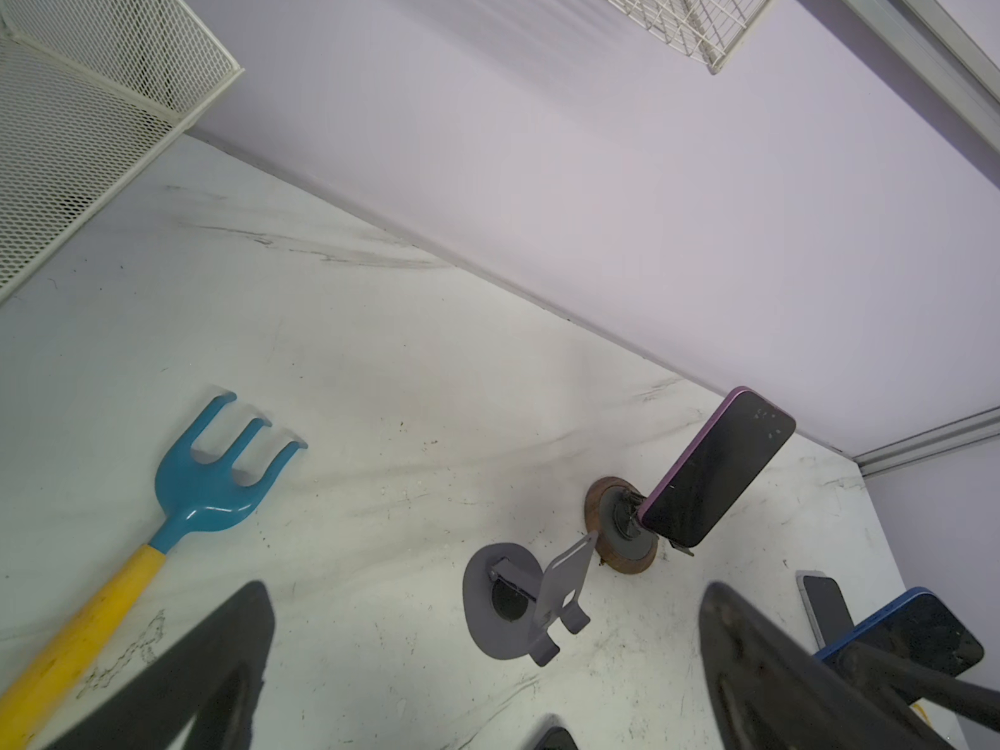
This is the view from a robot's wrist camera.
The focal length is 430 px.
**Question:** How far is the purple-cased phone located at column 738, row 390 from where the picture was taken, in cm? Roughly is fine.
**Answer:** About 35cm

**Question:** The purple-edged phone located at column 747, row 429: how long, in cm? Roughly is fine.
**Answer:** About 14cm

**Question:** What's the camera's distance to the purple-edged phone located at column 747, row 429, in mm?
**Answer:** About 362mm

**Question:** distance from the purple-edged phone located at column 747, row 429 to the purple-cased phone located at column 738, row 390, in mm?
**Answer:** About 36mm

